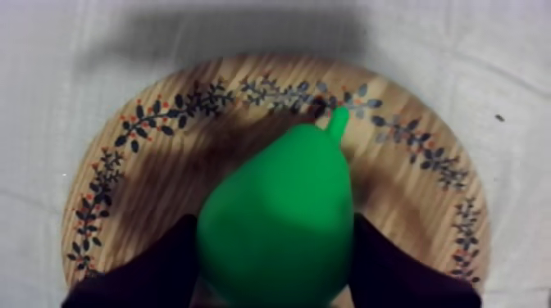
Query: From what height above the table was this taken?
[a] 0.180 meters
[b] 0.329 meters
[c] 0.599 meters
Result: a
